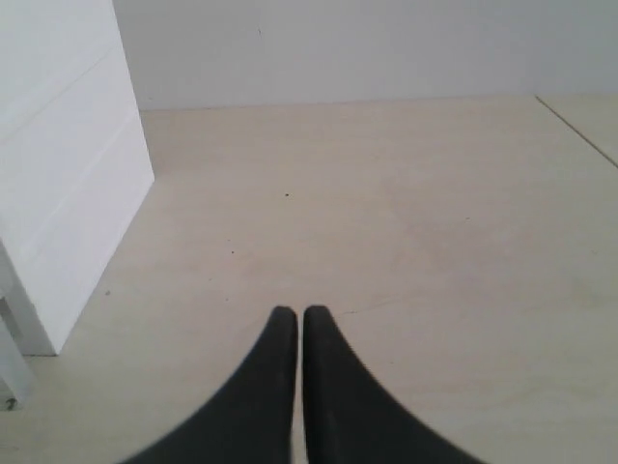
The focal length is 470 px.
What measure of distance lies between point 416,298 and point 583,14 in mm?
478

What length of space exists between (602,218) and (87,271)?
44.2cm

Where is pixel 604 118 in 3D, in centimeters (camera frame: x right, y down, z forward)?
(37.8, -11.8, 61.2)

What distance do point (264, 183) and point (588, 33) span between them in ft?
1.544

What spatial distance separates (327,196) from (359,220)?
0.050 m

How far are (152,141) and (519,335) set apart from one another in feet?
1.490

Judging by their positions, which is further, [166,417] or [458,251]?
[458,251]

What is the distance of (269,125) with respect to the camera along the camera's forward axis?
615mm

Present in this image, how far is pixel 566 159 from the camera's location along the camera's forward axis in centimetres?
52.7

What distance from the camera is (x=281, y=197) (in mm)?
475

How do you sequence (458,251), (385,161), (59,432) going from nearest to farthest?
(59,432)
(458,251)
(385,161)

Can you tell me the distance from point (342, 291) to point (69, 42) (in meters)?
0.261

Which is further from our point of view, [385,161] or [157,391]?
[385,161]

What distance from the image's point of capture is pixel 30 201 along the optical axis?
0.288 meters

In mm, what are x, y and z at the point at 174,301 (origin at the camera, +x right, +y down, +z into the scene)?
(-102, 68, 364)

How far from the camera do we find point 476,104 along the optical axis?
651 millimetres

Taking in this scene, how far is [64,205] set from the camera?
326mm

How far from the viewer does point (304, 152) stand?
55.4 cm

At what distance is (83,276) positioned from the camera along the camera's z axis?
1.171ft

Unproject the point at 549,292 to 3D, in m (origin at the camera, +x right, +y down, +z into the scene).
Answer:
(0.183, 0.061, 0.362)

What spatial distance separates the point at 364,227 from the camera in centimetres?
43.3

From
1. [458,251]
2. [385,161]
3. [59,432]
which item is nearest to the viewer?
[59,432]

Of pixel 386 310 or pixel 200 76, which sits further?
pixel 200 76
